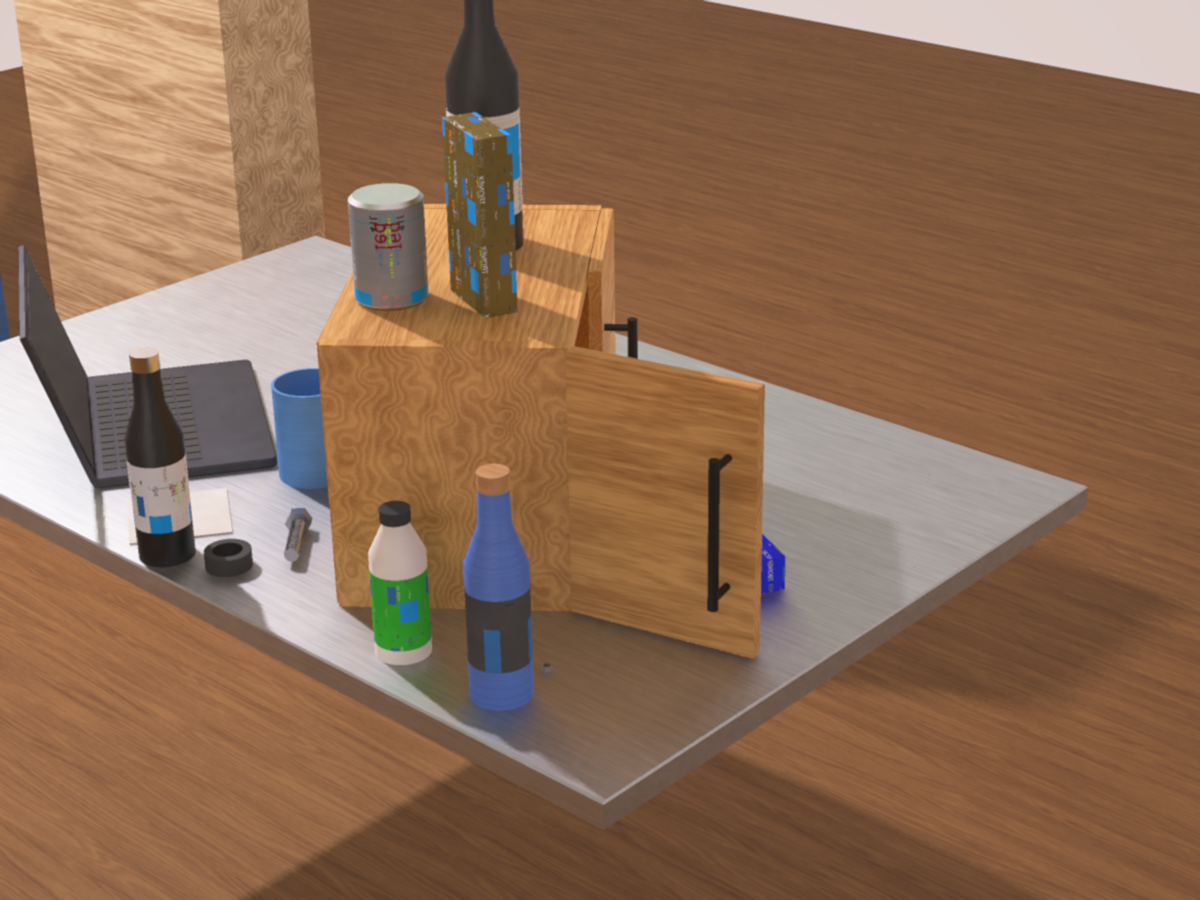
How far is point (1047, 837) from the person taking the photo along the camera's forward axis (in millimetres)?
2951

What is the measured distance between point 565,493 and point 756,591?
0.213m

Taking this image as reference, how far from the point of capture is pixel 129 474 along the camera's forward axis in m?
2.157

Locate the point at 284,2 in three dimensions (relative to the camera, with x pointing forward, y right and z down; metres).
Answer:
(3.171, -0.479, -0.679)

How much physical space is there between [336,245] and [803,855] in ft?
3.644

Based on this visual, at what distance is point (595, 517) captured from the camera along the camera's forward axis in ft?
6.642

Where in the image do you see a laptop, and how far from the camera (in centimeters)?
[104,402], 254.5 centimeters

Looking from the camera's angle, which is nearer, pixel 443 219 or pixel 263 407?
pixel 443 219

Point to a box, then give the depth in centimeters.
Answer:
(480, 213), 199.6 centimeters

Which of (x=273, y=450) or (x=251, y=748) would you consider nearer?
(x=273, y=450)

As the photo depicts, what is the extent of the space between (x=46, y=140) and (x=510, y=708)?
195.7cm

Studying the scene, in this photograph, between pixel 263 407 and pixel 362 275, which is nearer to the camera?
pixel 362 275

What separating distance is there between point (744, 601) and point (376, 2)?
19.629 ft

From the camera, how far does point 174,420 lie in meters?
2.147

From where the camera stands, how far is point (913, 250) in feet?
16.877

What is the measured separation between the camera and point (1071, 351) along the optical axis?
4.550m

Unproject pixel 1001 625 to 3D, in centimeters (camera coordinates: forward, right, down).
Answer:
(348.8, 67.0, 29.3)

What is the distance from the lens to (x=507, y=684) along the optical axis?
1915mm

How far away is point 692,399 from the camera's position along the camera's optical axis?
6.287 ft
